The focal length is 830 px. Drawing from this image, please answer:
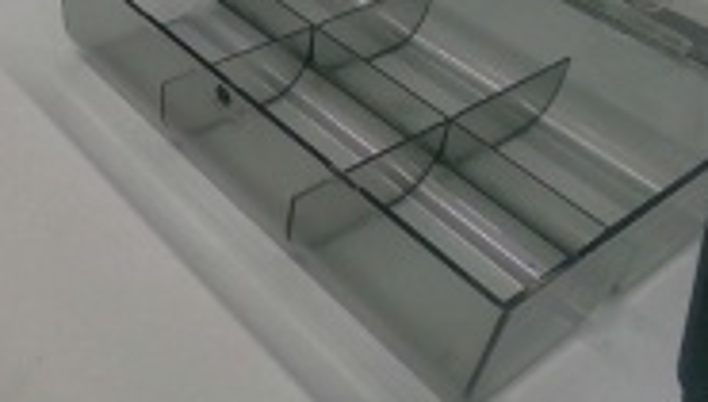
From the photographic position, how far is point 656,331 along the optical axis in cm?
24.2

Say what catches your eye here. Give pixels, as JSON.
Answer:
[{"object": "box", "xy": [411, 116]}]

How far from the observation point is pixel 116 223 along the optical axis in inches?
9.12

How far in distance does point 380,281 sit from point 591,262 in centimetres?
4.6

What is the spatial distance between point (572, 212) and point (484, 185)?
0.084 feet

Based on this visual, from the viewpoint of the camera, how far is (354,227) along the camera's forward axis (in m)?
0.20

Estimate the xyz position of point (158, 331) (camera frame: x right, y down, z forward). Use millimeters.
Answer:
(-50, 33, 208)

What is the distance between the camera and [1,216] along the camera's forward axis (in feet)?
0.74

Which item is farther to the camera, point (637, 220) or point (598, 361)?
point (598, 361)

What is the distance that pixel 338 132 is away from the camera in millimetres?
273

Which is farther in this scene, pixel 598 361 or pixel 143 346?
pixel 598 361

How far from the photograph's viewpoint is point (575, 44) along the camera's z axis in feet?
0.94

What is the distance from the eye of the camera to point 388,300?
0.21 m

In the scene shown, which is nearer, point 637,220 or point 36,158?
point 637,220

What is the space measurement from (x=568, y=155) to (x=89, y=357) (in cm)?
16.9

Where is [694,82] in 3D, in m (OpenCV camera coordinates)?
(0.096, -0.035, 0.264)

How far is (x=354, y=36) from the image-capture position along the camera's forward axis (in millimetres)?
295
